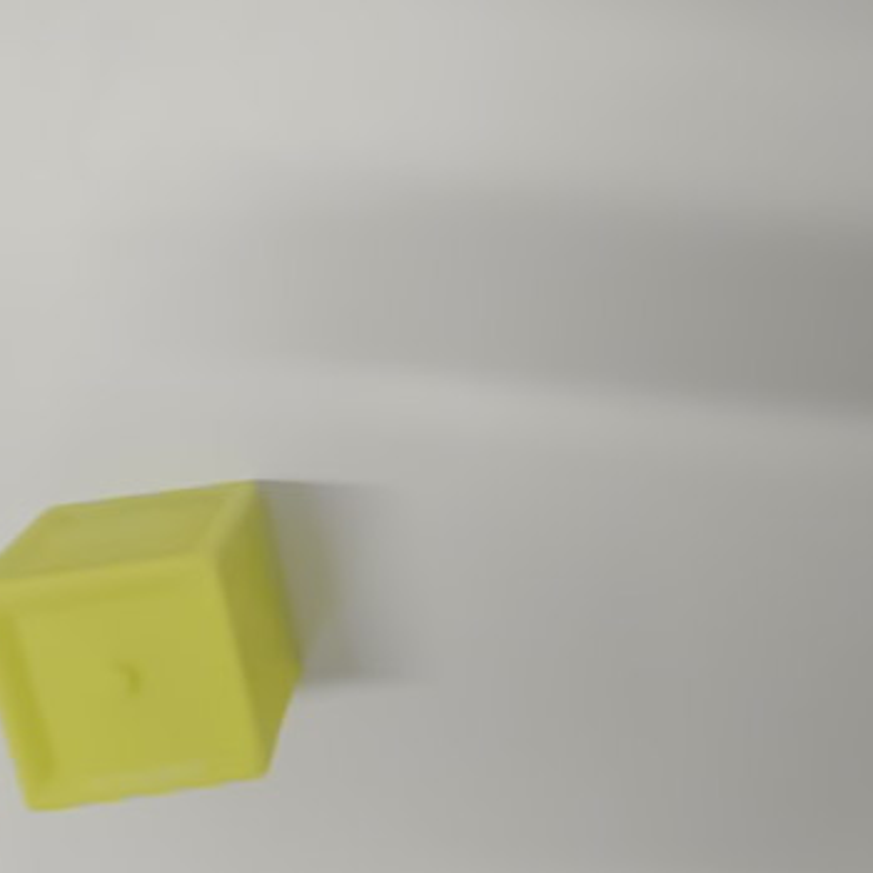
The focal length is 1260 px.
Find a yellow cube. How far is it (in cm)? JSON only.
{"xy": [133, 624], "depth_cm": 27.4}
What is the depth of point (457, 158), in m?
0.293
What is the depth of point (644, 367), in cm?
30.8
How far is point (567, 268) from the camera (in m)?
0.301
